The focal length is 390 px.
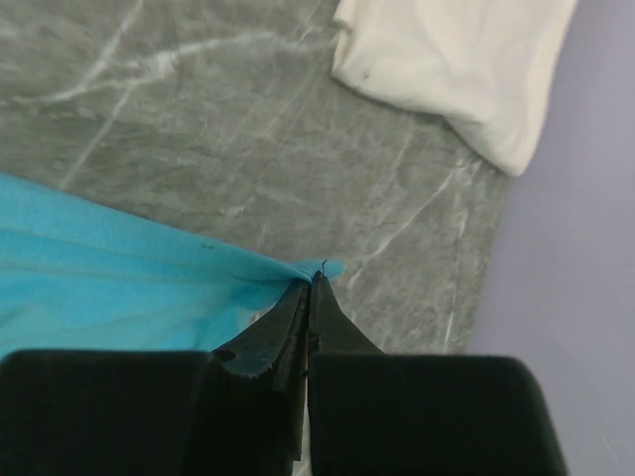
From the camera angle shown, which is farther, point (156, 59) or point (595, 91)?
point (595, 91)

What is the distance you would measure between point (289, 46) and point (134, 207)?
0.157 m

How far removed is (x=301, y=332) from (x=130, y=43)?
222 mm

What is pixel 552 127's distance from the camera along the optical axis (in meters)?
0.443

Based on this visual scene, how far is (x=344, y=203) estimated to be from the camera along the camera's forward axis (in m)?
0.325

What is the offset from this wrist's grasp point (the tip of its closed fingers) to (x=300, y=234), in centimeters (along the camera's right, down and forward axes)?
(-1.5, -2.0, 15.7)

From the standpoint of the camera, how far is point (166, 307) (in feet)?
0.757

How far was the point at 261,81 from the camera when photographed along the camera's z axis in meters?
0.275

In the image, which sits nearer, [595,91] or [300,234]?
[300,234]

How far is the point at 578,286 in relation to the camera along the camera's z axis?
1.258ft

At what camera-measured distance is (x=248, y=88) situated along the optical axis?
0.271 meters

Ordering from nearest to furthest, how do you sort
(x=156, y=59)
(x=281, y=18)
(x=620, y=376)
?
(x=156, y=59), (x=281, y=18), (x=620, y=376)

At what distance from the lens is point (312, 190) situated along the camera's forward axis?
0.307 metres

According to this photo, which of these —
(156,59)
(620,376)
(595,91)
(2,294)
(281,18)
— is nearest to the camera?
(2,294)

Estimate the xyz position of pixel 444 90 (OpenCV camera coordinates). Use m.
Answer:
(0.099, -0.122, 0.325)

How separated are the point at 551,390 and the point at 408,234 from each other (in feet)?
0.696

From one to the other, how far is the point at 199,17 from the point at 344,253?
0.660 feet

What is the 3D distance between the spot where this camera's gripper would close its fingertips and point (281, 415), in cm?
9.3

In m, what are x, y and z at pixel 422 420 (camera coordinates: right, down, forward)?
(0.008, 0.014, 0.030)

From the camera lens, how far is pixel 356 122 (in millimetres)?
321

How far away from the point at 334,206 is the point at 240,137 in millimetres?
94

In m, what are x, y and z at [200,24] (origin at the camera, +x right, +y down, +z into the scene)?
(-0.080, -0.137, 0.249)

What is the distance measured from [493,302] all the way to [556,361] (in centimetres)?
8.9

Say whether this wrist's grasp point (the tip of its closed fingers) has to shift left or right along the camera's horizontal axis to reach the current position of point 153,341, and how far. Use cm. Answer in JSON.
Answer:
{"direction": "left", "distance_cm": 9.7}

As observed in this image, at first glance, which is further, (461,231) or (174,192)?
(461,231)

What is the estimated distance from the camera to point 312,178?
1.002ft

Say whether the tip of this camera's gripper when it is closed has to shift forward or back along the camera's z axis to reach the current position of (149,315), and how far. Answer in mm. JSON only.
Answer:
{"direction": "forward", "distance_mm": 80}
